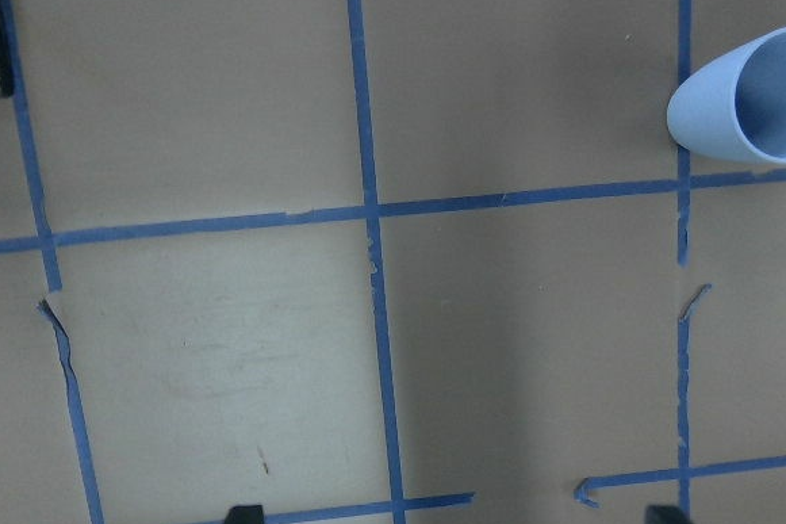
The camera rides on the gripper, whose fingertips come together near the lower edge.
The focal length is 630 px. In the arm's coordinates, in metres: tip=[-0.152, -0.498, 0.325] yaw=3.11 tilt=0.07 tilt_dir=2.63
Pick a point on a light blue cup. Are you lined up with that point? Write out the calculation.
Light blue cup: at (756, 104)
Going straight down, the gripper lands at: (392, 308)
Offset right in the picture ≈ 0.266 m
Offset up in the picture ≈ 0.145 m
Picture right, in the arm's axes = (cos(yaw), sin(yaw)) = (cos(3.11), sin(3.11)) = (-1.000, 0.032)
Picture up, in the arm's axes = (-sin(yaw), cos(yaw)) = (-0.032, -1.000)
Move = offset right × picture right + offset up × picture up = 0.266 × (-1.000, 0.032) + 0.145 × (-0.032, -1.000) = (-0.271, -0.136) m
Goal = tip + move = (-0.152, -0.498) + (-0.271, -0.136) = (-0.423, -0.634) m
Length of the move = √((-0.271)² + (-0.136)²) = 0.303 m
Lined up (within 0.02 m)? 0.303 ≥ 0.02, so no
